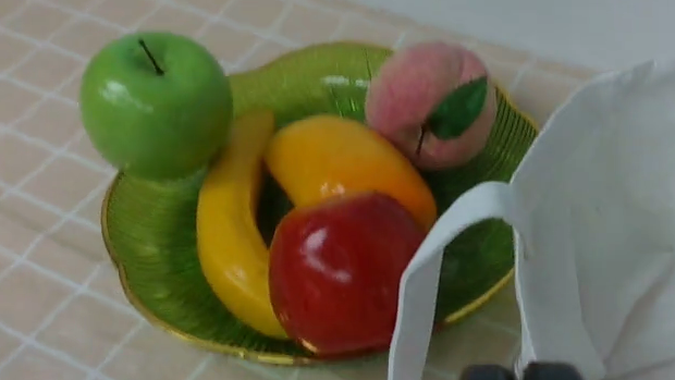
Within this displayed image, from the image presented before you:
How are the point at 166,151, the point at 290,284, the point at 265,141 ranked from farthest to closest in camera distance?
the point at 265,141, the point at 166,151, the point at 290,284

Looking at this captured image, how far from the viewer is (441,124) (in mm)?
571

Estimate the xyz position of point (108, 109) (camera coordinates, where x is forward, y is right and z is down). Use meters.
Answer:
(0.560, -0.122, -0.044)

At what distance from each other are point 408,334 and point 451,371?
6.3cm

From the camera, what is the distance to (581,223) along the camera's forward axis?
1.710 ft

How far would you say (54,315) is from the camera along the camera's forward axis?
0.587 m

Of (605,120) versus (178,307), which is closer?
(605,120)

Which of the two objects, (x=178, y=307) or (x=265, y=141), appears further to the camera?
(x=265, y=141)

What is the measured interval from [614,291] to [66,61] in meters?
0.442

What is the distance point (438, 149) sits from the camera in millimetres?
577

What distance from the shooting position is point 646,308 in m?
0.515

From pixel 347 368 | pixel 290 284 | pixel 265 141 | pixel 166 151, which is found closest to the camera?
pixel 290 284

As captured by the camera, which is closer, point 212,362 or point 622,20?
point 212,362

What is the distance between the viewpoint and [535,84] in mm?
668

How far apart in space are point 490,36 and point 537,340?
0.329 m

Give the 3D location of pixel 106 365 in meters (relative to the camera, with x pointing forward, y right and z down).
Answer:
(0.557, -0.122, 0.094)

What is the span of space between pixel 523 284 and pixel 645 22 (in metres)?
0.259

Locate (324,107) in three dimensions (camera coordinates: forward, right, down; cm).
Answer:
(66.0, -0.8, -5.5)

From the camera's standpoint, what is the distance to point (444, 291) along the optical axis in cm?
53.3

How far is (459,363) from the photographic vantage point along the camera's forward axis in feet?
1.697

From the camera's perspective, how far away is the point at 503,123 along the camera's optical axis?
1.933 ft

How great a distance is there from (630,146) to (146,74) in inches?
10.51

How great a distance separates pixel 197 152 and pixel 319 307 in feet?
0.477
